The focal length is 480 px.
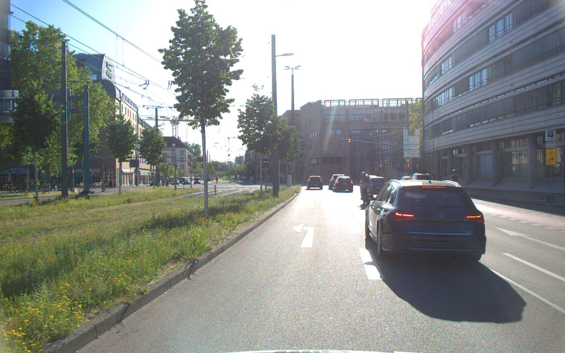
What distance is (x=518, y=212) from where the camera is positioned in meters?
20.1

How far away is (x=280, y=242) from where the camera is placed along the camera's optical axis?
1105 cm

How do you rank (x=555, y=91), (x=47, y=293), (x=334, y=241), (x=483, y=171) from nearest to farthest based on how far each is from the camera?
(x=47, y=293)
(x=334, y=241)
(x=555, y=91)
(x=483, y=171)

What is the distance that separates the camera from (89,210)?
81.6ft

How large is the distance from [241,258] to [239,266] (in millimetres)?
695

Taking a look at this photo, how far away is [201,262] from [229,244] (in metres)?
2.09

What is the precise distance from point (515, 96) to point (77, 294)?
38.5 m

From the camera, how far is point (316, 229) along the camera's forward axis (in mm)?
13627

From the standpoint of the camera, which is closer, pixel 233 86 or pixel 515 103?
pixel 233 86

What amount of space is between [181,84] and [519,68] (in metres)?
31.3

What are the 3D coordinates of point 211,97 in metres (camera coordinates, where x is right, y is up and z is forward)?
(-2.12, 2.03, 13.33)

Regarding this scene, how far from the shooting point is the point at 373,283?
7.17 meters

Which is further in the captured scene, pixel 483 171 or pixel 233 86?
pixel 483 171

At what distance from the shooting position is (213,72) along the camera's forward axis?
1387cm

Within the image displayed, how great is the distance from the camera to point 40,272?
6.82 metres

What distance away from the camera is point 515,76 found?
1457 inches

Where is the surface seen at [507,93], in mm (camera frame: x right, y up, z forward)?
(18087, 6251, 39079)

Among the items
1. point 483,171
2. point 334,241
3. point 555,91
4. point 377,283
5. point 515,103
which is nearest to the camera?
point 377,283

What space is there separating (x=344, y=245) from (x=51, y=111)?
72.4ft

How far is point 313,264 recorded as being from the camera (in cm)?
833

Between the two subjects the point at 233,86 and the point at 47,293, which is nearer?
the point at 47,293

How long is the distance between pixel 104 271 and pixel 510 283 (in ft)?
18.8

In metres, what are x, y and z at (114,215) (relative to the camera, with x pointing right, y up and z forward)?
(-7.81, -1.80, 21.52)
